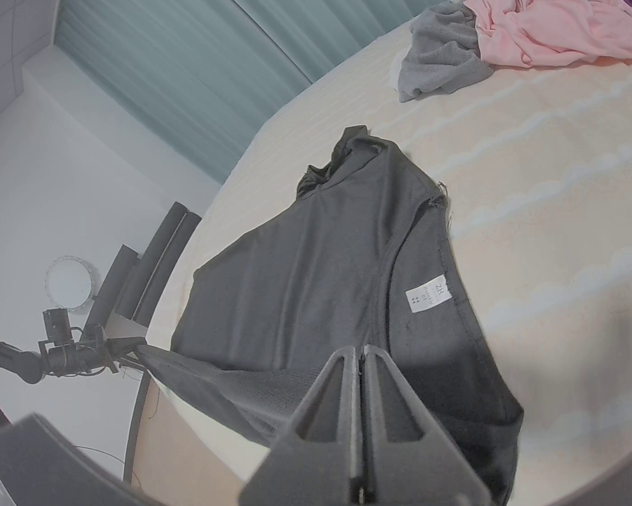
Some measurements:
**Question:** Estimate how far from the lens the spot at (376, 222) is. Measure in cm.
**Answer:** ~22.3 cm

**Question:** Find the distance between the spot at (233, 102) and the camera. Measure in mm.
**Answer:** ~1664 mm

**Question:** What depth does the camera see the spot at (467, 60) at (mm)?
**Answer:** ~203 mm

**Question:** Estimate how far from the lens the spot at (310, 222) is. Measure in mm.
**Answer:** ~314 mm

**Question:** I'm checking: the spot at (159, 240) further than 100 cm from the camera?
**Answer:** Yes

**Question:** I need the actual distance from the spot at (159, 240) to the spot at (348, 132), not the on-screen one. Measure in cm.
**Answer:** ~231.6 cm

